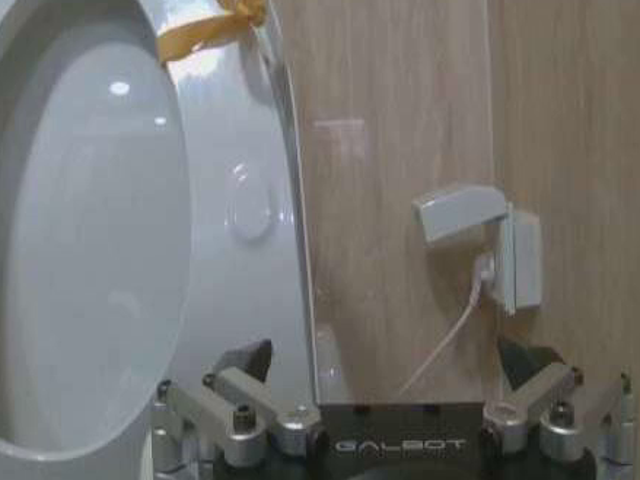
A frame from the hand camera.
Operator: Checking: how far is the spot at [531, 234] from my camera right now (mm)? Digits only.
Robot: 577
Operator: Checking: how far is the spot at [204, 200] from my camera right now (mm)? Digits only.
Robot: 357
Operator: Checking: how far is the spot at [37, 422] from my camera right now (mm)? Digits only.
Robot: 426
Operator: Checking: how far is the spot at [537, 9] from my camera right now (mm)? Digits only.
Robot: 565
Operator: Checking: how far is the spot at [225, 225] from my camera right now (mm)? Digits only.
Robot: 352
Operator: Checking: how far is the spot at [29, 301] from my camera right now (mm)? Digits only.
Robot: 436
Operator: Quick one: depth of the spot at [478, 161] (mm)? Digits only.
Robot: 670
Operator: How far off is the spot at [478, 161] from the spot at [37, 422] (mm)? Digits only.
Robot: 566
